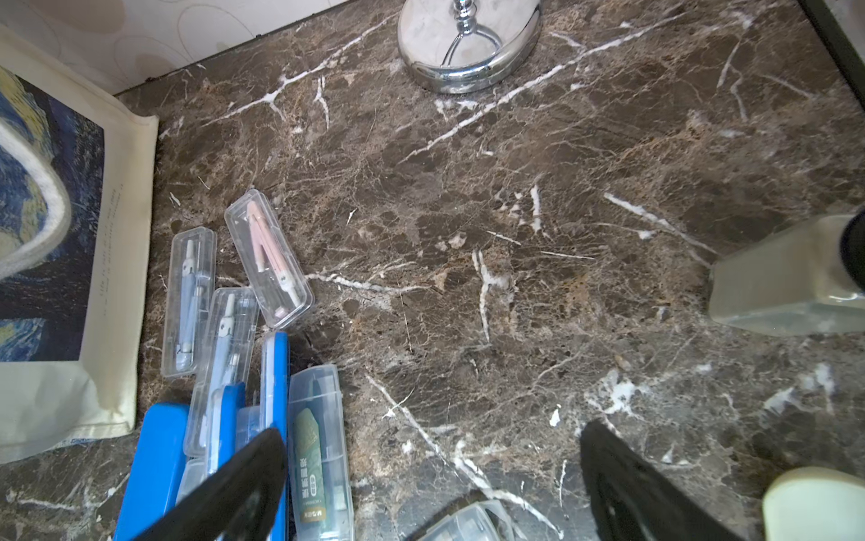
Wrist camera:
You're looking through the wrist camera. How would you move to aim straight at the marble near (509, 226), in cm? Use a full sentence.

To line the gripper up with the marble near (509, 226), it should move 6.4 centimeters to the right and 0.3 centimeters up.

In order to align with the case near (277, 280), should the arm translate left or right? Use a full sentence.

In this image, the case near (277, 280) sits on the gripper's left.

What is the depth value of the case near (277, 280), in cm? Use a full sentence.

The camera depth at the case near (277, 280) is 28.7 centimeters.

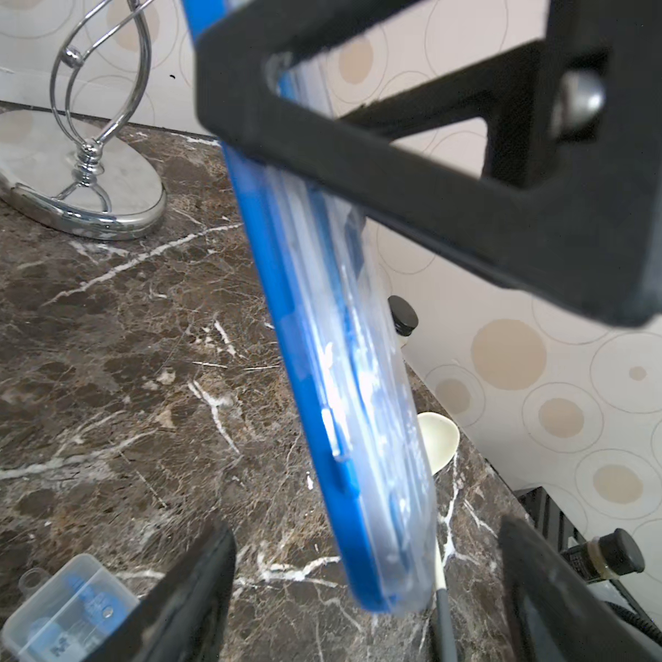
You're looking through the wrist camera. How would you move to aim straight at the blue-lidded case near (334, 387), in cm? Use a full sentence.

To line the gripper up with the blue-lidded case near (334, 387), it should move 0.6 centimeters to the left and 4.3 centimeters up.

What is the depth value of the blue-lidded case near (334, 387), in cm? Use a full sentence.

The camera depth at the blue-lidded case near (334, 387) is 7.7 centimeters.

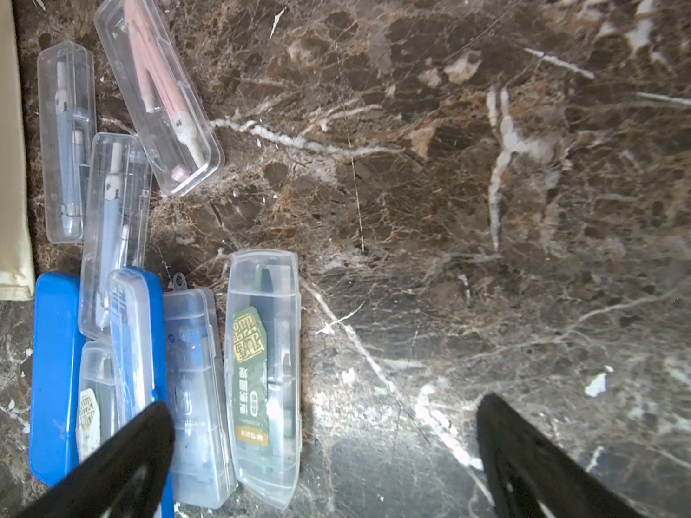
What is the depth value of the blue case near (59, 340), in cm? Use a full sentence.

The camera depth at the blue case near (59, 340) is 23.9 centimeters.

